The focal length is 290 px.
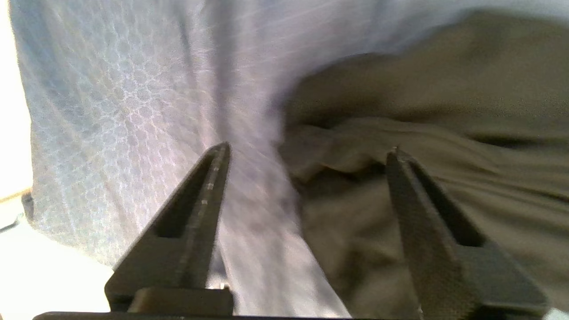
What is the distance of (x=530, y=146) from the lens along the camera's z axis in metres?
0.126

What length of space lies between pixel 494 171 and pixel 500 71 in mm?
44

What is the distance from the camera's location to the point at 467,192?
133 millimetres

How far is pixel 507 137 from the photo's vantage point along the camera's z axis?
0.126 meters

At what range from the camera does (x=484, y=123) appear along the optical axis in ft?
0.401

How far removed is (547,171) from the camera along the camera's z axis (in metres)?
0.129

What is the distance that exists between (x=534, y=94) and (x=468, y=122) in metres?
0.027

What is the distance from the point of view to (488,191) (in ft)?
0.438

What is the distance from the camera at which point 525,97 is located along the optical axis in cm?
11.8

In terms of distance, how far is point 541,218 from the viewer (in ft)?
0.443

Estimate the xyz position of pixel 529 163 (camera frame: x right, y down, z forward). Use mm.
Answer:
(109, 0, 128)

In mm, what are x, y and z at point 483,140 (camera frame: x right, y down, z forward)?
(88, -11, 127)

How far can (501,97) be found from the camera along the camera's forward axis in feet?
0.387

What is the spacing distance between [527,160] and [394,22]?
0.088m

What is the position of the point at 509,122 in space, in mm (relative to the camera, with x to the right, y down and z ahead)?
(95, -18, 122)
